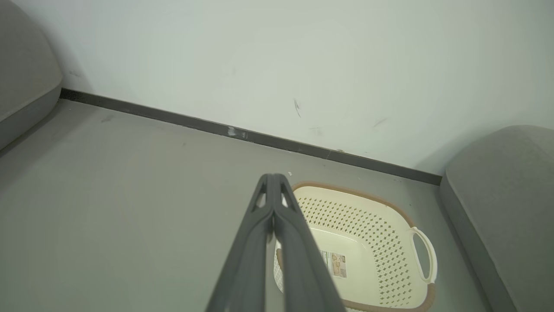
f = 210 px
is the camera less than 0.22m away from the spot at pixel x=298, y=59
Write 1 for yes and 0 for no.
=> 0
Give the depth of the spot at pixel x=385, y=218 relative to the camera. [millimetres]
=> Approximately 489mm.
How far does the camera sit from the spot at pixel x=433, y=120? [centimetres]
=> Its depth is about 61.3cm.
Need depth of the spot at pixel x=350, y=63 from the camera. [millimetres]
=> Its depth is about 543mm.
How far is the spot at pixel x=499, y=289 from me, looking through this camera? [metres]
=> Estimated at 0.438m.
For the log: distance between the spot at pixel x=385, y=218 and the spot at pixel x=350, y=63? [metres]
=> Best guess: 0.387m.
